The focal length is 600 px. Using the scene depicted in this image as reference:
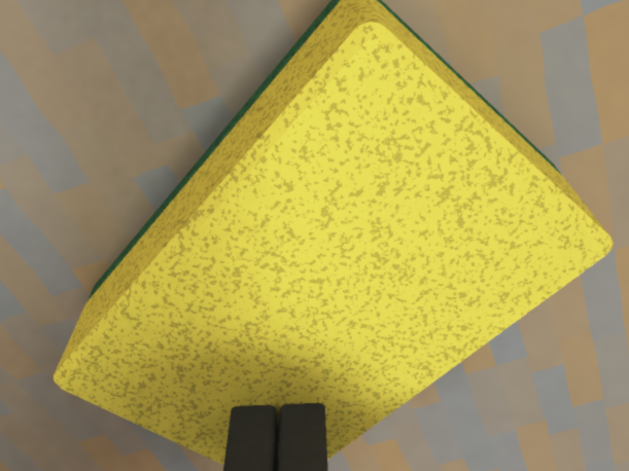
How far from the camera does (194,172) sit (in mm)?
131

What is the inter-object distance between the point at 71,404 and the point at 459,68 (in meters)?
0.145

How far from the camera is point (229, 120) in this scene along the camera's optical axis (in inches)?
5.10

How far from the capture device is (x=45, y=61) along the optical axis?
0.399 ft

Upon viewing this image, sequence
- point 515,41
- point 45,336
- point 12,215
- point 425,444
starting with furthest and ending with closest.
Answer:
point 425,444 > point 45,336 > point 12,215 > point 515,41

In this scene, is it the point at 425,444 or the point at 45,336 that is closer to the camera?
the point at 45,336

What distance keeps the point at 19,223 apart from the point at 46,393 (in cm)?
6.0

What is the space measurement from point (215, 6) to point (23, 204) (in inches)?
2.60

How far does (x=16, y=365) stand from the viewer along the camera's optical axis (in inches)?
6.67

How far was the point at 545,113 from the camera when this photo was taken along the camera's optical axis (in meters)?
0.131

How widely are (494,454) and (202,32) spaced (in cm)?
16.0

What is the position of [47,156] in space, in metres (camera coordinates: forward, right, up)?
(0.133, -0.060, 0.018)

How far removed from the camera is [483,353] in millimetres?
171

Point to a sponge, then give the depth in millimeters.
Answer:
(330,245), 109 millimeters

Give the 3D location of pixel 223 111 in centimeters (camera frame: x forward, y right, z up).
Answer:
(12.8, -2.0, 2.7)

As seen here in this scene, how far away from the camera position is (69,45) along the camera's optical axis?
120mm

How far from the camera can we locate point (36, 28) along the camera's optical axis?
0.387 feet

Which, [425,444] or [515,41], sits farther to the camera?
[425,444]
